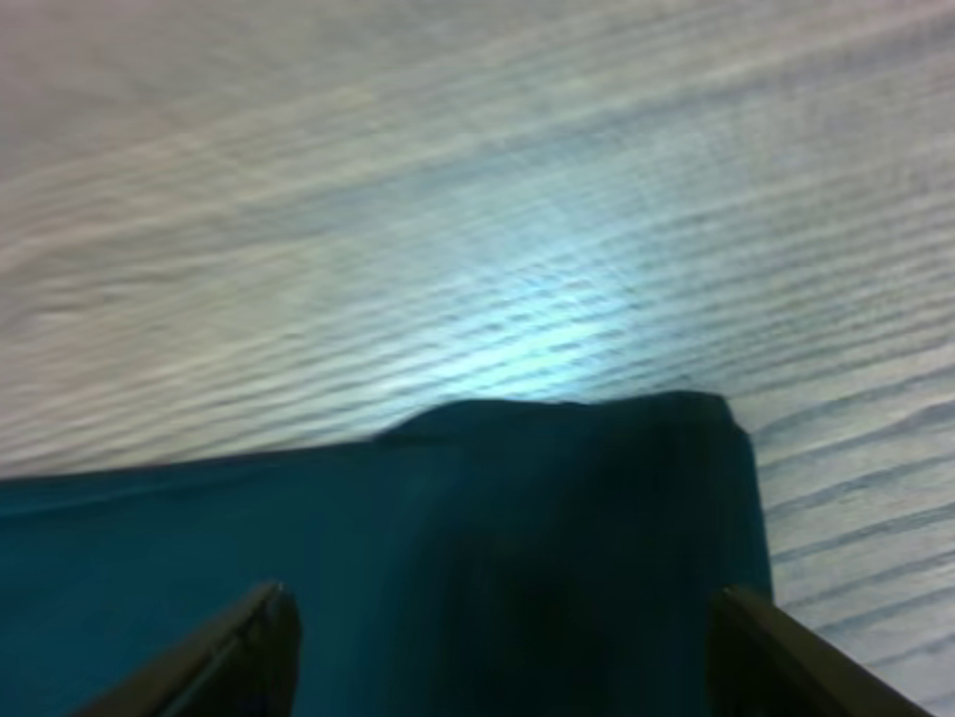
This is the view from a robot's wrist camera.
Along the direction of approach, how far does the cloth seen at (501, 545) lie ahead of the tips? 7.1 centimetres
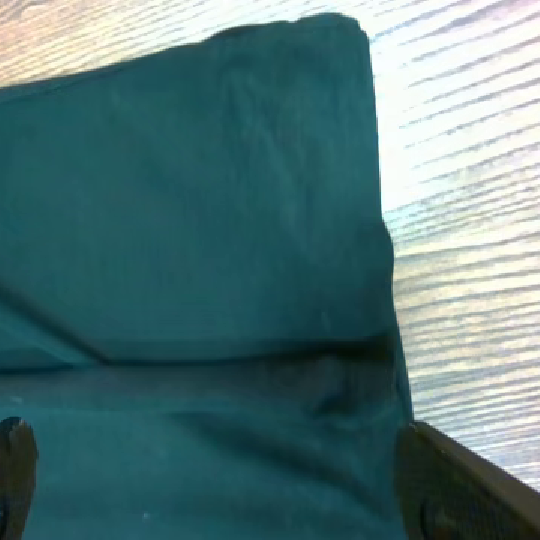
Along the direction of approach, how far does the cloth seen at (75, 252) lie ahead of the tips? 20.9 centimetres
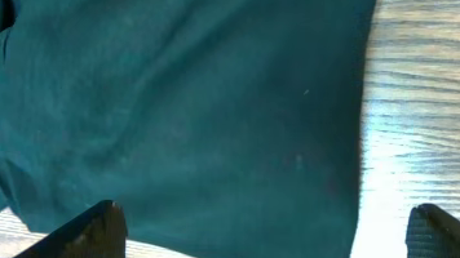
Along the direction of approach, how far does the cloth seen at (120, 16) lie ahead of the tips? 12.7 centimetres
